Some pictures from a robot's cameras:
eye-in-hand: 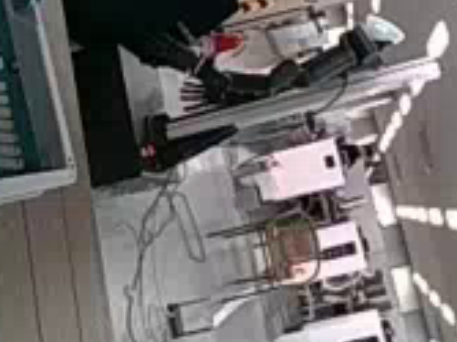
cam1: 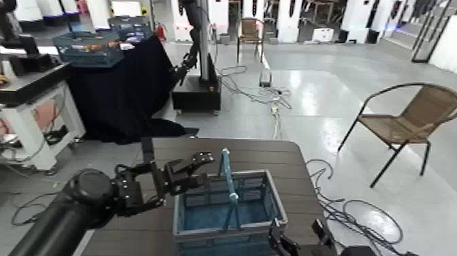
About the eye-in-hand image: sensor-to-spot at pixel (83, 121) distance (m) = 2.42
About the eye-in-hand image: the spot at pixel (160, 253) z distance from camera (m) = 3.34
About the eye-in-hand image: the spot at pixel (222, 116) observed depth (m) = 2.46
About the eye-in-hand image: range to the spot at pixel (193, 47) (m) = 2.30
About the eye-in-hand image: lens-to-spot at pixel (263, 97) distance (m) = 2.44
